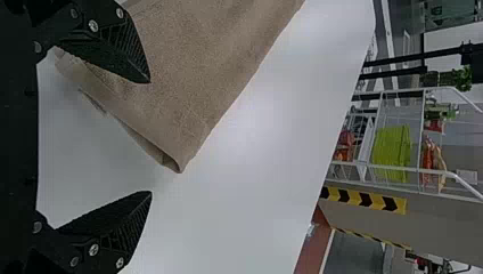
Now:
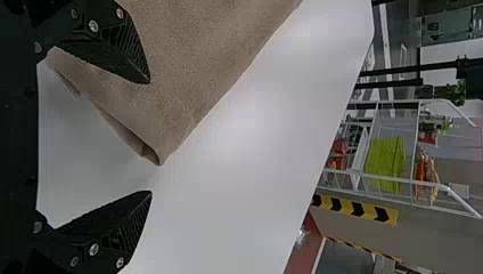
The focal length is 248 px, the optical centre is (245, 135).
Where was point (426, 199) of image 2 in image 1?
[434, 186]
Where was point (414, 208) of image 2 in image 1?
[422, 196]
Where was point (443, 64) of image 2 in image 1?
[448, 50]
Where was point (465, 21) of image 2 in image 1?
[469, 3]
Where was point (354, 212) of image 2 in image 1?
[362, 203]
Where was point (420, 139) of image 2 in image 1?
[426, 128]
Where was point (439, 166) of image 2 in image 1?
[445, 153]
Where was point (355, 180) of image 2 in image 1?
[362, 171]
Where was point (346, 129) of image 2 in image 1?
[351, 120]
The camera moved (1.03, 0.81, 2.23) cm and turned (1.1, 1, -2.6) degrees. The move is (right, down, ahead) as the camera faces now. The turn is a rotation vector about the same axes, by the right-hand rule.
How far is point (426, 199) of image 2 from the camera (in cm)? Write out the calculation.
Same point in image 1: (434, 186)
Lens distortion: small
Corrected for the turn = (434, 186) rotated by (-1.1, -1, 2.6) degrees = (425, 199)
Disparity in x = 425 - 426 = -1 px, too small to triangulate
Depth by eye ≈ 148.1 cm
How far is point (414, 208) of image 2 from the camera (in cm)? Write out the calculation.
Same point in image 1: (422, 196)
Lens distortion: small
Corrected for the turn = (422, 196) rotated by (-1.1, -1, 2.6) degrees = (413, 208)
Disparity in x = 413 - 414 = -1 px, too small to triangulate
Depth by eye ≈ 182.5 cm
